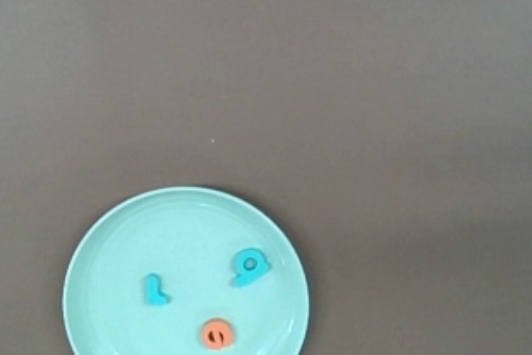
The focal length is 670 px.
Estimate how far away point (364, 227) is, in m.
0.544
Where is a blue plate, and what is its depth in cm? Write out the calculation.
Location: (186, 302)
Opposite edges: (64, 304), (308, 304)
Span in pixels = 308 - 64 = 244 px
Physical span ≈ 19.8 cm
Distance from the camera = focal length * physical span / span in pixels = 670 * 19.8 / 244 = 54.4 cm
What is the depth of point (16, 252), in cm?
56.3
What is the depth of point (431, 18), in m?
0.520
